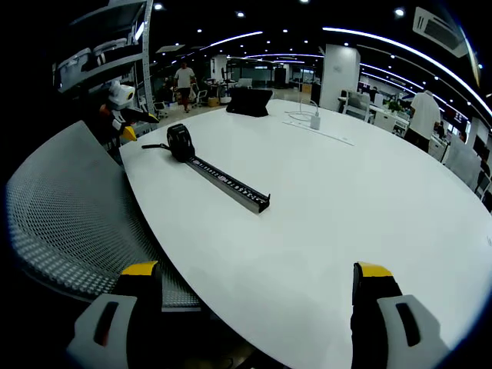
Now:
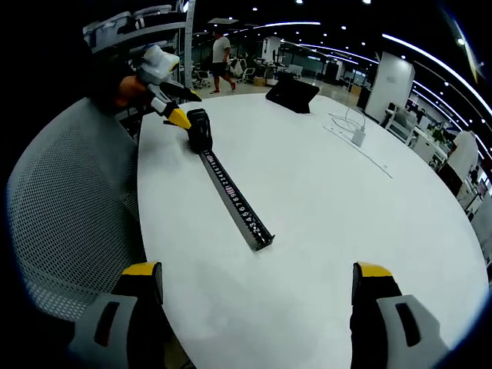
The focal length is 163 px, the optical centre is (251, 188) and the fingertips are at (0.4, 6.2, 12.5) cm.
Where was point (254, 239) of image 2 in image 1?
[254, 204]
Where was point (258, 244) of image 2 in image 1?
[258, 206]
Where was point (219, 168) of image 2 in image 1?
[207, 166]
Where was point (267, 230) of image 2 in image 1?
[262, 194]
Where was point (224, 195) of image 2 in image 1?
[219, 183]
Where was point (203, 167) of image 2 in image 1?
[192, 170]
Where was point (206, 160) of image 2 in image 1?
[193, 164]
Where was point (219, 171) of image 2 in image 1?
[208, 168]
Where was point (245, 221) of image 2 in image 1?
[243, 193]
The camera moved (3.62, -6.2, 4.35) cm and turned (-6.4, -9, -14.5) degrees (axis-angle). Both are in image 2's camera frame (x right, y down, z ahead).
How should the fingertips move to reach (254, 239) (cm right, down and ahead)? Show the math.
Match in image 1: (254, 204)
Lens distortion: small
With the camera's turn undone = (254, 204) rotated by (6.4, 9, 14.5) degrees = (278, 189)
Shift in y = 189 - 239 = -50 px
Pixels from centre = 189 - 188 = 1 px
Depth = (focal length * move down - pixels from centre * move ahead) / shift = (163 * (-6.2) - 1 * 4.35) / (-50) = (-1010.6 - 4.35) / (-50) = -1014.95 / (-50) = 20.3 cm
Right of the camera ~ 0.4 cm
Down from the camera ~ 6.5 cm
Offset = (right, down, depth) - fingertips = (0.4, 6.5, 20.3) - (0.4, 6.2, 12.5) = (0.0, 0.3, 7.8) cm
Between the fingers? no
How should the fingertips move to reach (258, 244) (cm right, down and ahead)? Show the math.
Match in image 1: (258, 206)
Lens distortion: small
With the camera's turn undone = (258, 206) rotated by (6.4, 9, 14.5) degrees = (281, 192)
Shift in y = 192 - 244 = -52 px
Pixels from centre = 192 - 188 = 4 px
Depth = (focal length * move down - pixels from centre * move ahead) / shift = (163 * (-6.2) - 4 * 4.35) / (-52) = (-1010.6 - 17.4) / (-52) = -1028 / (-52) = 19.8 cm
Right of the camera ~ 0.9 cm
Down from the camera ~ 7.0 cm
Offset = (right, down, depth) - fingertips = (0.9, 7.0, 19.8) - (0.4, 6.2, 12.5) = (0.5, 0.8, 7.3) cm
Between the fingers? no
